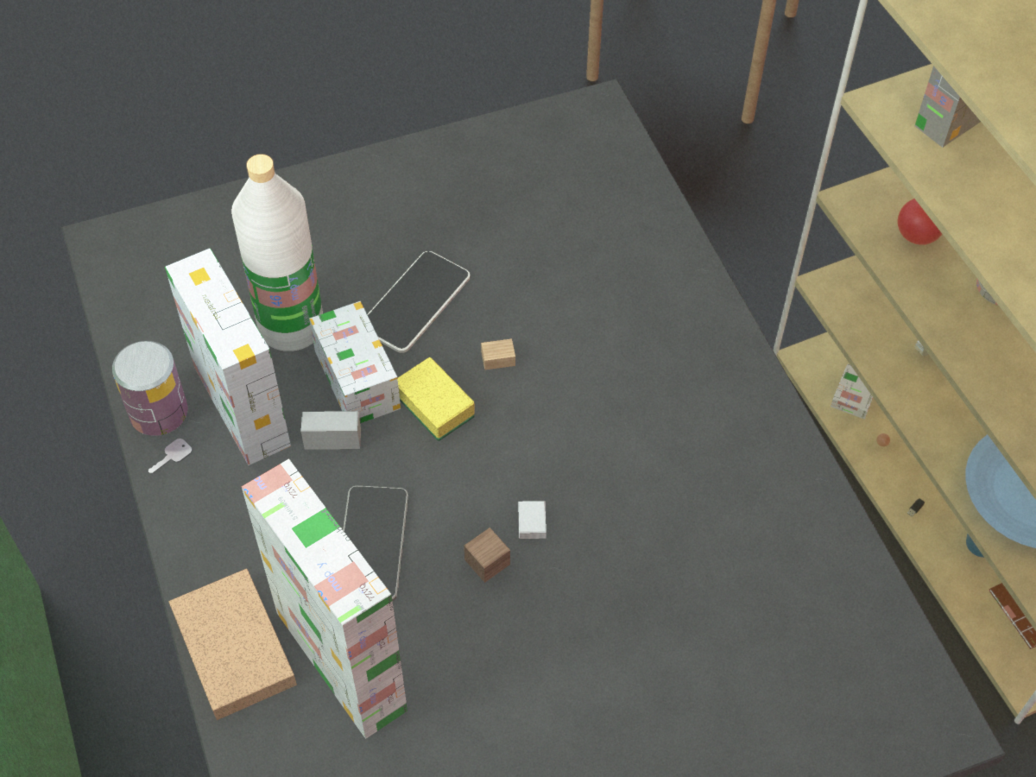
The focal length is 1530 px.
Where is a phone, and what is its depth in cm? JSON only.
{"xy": [378, 529], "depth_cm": 184.5}
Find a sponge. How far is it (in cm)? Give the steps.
Position in the image: (435, 399)
Endpoints: (408, 371), (460, 426)
Size in the image = √((460 - 408)² + (426 - 371)²) = 76 px
True size ≈ 9.8 cm
Distance = focal length · true size / size in the image = 1530 · 9.8 / 76 = 197.3 cm
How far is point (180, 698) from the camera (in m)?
2.73
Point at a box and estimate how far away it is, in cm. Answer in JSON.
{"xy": [328, 597], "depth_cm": 147.8}
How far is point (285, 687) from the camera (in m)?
1.73
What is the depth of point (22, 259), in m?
3.29
